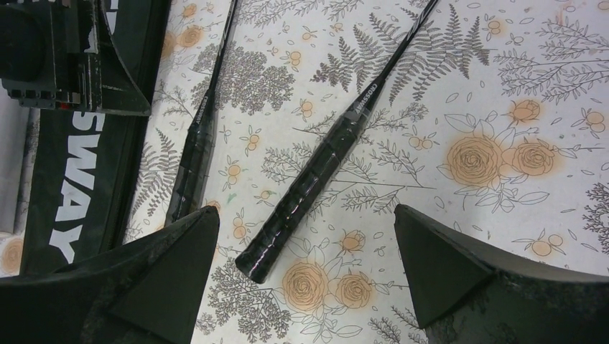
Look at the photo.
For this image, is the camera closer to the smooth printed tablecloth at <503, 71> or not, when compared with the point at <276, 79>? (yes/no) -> yes
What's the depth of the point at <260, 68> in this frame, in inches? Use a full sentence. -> In this image, the depth of the point at <260, 68> is roughly 12.8 inches.
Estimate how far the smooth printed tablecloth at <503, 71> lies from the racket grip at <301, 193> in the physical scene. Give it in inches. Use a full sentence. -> The real-world distance between the racket grip at <301, 193> and the smooth printed tablecloth at <503, 71> is approximately 7.7 inches.
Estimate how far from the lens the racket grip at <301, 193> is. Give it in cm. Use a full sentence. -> The racket grip at <301, 193> appears at a camera distance of 25.4 centimetres.
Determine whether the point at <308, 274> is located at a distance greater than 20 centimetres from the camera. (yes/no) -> yes
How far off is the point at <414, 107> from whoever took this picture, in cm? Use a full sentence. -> The camera sees the point at <414, 107> at a depth of 27.0 centimetres.
